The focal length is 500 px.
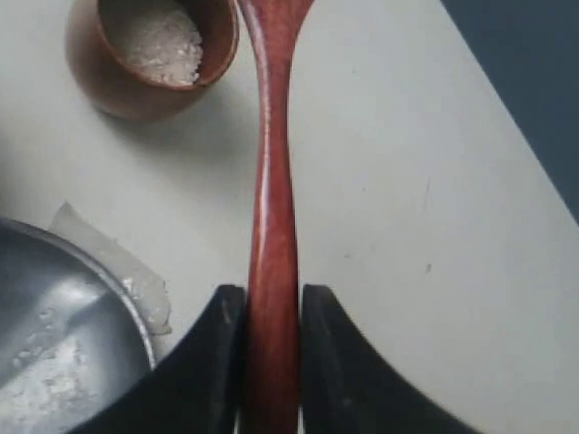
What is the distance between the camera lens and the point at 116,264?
272 millimetres

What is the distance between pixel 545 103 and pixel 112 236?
1.261 ft

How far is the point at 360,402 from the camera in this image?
0.073m

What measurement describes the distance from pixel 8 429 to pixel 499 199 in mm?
402

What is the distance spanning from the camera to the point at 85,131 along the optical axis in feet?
0.878

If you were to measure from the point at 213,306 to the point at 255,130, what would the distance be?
233 mm

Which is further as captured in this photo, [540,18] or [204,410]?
[540,18]

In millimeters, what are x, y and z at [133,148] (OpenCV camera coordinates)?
(-89, -39, 281)

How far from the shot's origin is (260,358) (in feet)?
0.343

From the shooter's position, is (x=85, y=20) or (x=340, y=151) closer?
(x=85, y=20)

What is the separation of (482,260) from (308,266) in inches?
7.08

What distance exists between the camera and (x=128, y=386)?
0.266 meters

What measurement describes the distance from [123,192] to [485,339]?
1.058 ft

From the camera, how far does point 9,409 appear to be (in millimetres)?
242

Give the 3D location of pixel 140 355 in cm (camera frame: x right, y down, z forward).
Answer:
(-7.8, 7.2, 26.6)

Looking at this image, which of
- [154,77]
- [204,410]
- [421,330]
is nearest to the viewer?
[204,410]

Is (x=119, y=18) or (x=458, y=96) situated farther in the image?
(x=458, y=96)

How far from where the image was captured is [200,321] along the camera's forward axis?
0.097 metres

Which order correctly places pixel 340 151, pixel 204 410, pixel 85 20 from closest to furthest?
pixel 204 410 → pixel 85 20 → pixel 340 151

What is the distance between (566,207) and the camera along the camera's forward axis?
51.1cm

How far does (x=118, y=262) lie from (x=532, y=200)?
386mm

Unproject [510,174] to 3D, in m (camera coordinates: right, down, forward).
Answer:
(0.203, -0.039, 0.465)

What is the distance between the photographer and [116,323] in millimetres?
262
